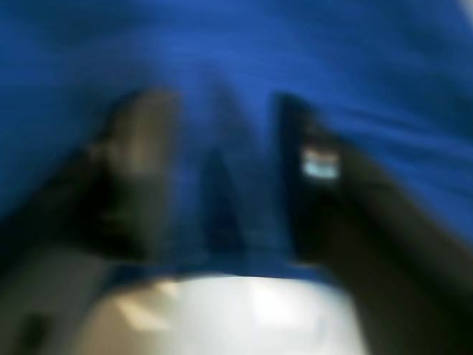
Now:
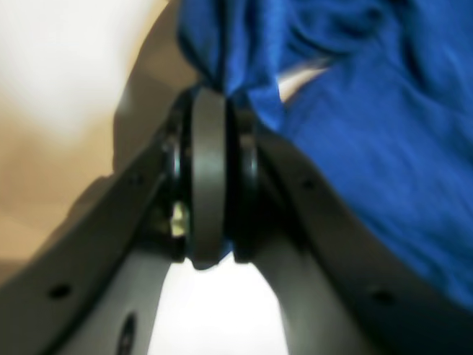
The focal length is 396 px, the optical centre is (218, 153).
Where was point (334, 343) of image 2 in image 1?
on the gripper
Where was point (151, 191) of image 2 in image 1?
on the gripper
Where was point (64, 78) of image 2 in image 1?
out of view
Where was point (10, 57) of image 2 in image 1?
out of view
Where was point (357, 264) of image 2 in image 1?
on the gripper
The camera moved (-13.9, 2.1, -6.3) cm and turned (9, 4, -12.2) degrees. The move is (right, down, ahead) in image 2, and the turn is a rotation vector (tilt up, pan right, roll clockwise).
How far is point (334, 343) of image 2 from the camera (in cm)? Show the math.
In image 1: it moves with the camera, so can't triangulate
Estimated depth ~ 6.0 cm
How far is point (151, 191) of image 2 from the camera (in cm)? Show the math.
In image 1: it moves with the camera, so can't triangulate
Estimated depth ~ 8.2 cm
